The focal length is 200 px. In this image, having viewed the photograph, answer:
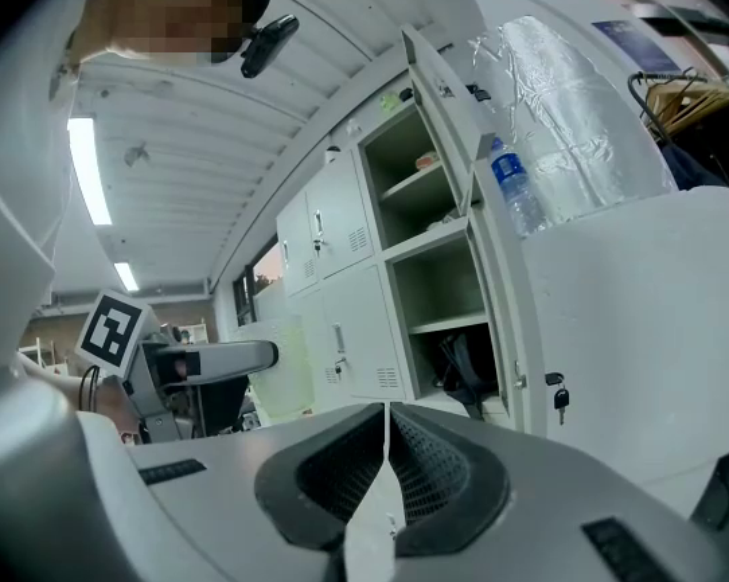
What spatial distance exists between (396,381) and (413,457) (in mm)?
537

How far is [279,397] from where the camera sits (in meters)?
0.182

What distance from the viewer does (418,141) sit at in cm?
63.0

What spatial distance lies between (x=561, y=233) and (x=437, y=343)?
47.5 centimetres

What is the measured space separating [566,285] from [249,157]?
7.892 ft

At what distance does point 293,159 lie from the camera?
1.656 meters

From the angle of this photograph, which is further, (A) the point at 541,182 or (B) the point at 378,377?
(B) the point at 378,377

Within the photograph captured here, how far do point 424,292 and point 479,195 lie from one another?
1.619ft

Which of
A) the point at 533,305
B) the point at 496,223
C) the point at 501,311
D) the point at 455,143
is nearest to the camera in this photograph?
the point at 533,305

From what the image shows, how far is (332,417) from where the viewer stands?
0.084 metres

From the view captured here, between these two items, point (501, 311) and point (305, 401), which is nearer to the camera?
point (305, 401)

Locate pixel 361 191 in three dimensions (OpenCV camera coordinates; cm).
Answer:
(-1.5, -32.8, 64.1)

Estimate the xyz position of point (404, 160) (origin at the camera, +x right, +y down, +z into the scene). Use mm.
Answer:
(144, -511, 716)

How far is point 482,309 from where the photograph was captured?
747mm

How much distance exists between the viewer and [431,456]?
0.063 metres

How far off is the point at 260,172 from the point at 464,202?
2284 mm

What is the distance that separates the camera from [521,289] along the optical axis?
0.587 ft

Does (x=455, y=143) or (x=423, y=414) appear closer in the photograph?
(x=423, y=414)

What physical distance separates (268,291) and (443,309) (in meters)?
2.629

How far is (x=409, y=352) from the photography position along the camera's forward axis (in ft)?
1.820

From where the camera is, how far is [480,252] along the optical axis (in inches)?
15.74

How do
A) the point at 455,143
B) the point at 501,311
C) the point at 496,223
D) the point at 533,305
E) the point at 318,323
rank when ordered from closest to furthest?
the point at 533,305, the point at 496,223, the point at 501,311, the point at 455,143, the point at 318,323

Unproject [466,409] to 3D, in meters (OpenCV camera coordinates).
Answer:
(0.239, 0.283, 0.403)
